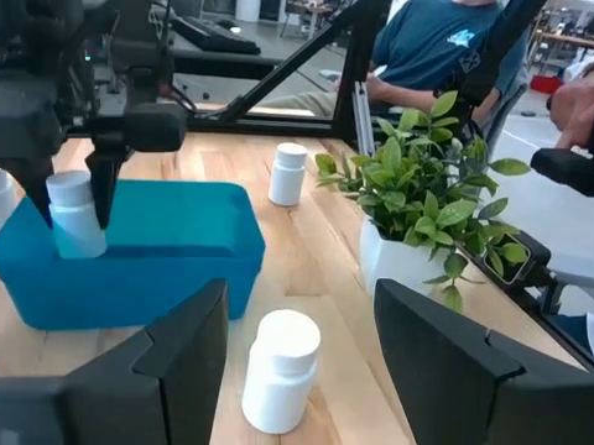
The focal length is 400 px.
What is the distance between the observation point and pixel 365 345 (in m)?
0.328

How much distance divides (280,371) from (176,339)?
0.163m

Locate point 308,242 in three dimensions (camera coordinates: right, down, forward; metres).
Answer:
(0.012, 0.023, 0.443)

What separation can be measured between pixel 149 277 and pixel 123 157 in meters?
0.094

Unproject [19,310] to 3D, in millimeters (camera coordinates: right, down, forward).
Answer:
(-196, 62, 266)

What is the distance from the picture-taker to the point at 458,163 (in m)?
0.346

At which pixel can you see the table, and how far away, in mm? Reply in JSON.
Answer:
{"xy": [344, 287], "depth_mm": 387}

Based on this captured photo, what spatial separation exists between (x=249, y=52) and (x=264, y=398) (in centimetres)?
101.2

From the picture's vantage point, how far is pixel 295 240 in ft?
1.455

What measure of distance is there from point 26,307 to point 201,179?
0.298 m

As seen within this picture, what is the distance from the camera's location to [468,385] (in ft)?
0.221

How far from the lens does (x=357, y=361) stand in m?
0.311

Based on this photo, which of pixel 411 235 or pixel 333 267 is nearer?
pixel 411 235

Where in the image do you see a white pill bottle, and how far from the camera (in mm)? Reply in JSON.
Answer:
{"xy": [76, 219], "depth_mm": 295}

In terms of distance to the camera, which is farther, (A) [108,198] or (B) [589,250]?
(B) [589,250]

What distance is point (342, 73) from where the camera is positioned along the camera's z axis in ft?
2.369

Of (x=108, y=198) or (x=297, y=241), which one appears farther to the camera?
(x=297, y=241)

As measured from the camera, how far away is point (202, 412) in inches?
3.01

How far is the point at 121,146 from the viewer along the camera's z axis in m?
0.288
